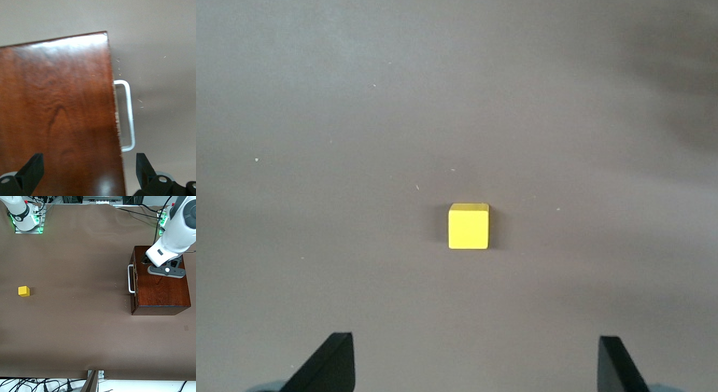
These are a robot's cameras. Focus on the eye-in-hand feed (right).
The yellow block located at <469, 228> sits 0.361 m from the gripper's fingertips.
